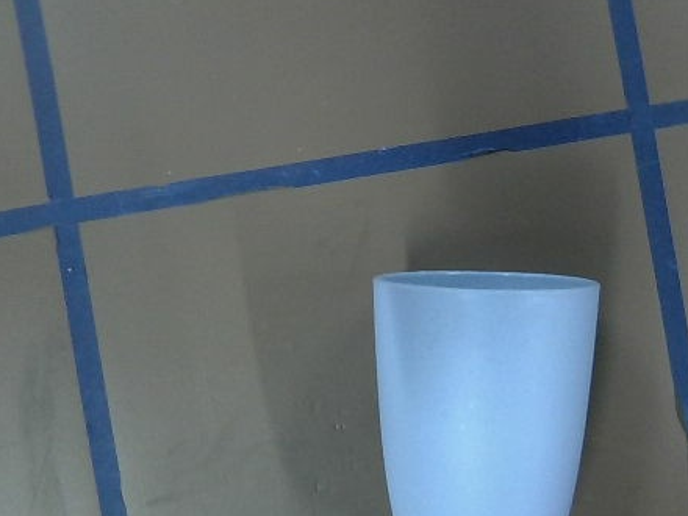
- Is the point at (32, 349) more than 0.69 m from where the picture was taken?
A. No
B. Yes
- A. No
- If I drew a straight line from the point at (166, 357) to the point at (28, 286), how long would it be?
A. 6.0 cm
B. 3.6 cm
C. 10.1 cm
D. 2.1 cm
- A. 6.0 cm
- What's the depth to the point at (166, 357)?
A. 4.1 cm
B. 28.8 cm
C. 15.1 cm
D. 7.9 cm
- B. 28.8 cm
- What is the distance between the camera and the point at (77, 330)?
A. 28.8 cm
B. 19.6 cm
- A. 28.8 cm
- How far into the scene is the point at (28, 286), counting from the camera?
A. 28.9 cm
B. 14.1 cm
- A. 28.9 cm
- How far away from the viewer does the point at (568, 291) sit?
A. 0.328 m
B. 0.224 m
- B. 0.224 m
